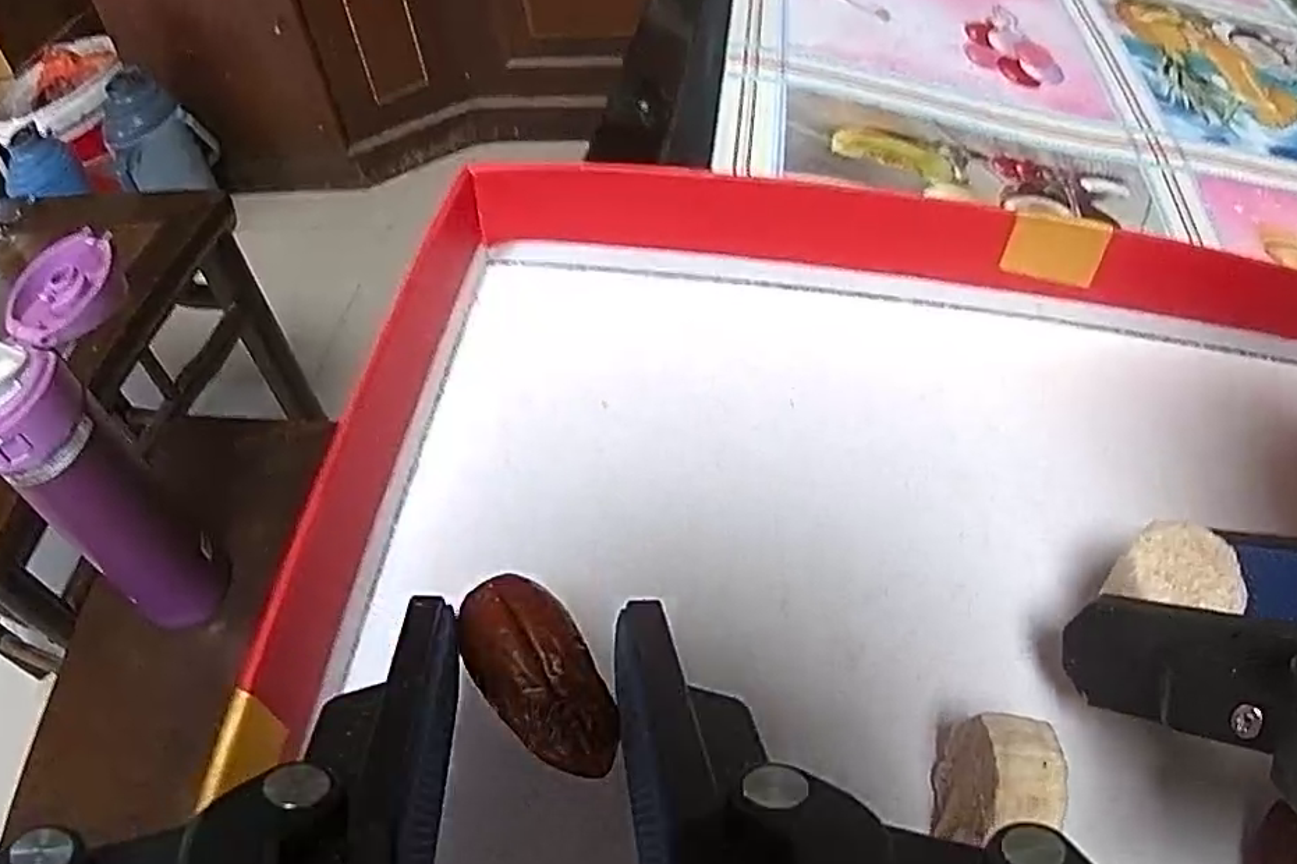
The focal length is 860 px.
Query: How much is the width of the wrinkled dark red date at (541, 693)?
Result: Approx. 0.6 inches
Query: Tell me the distance from the camera to the red-rimmed tray at (824, 233).
Result: Approx. 7.0 inches
Query: Report the depth value at the purple flask at (77, 489).
Result: Approx. 14.5 inches
Query: If I drew a straight line from the red-rimmed tray at (824, 233) to the cake at (1175, 569), how long would it be?
Result: Approx. 4.0 inches
